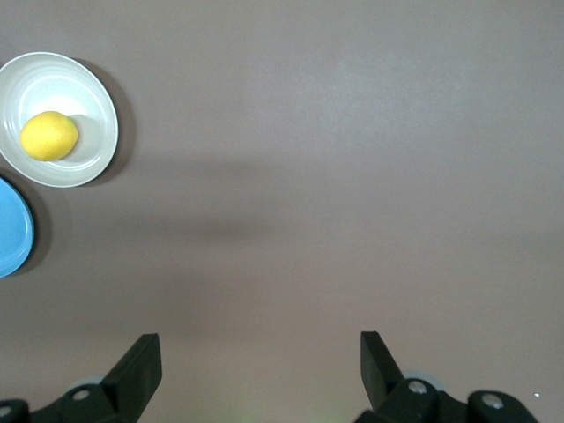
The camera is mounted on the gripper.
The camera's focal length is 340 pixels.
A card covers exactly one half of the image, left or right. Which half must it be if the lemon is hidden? Left
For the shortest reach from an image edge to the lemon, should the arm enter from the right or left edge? Left
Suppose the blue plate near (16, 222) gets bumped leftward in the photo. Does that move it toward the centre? No
